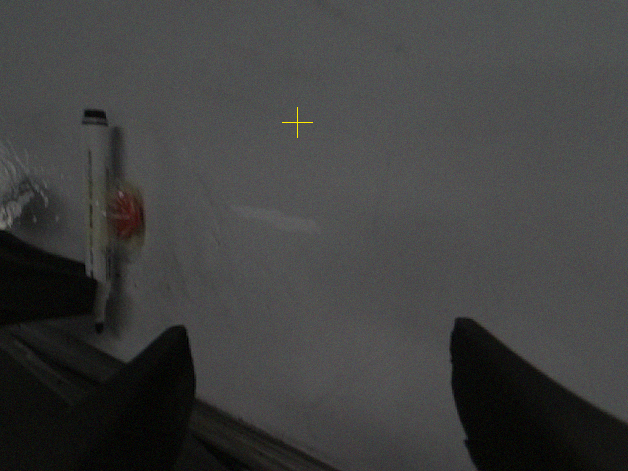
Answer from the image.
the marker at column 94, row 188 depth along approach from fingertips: 21.6 cm
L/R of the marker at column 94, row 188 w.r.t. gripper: left
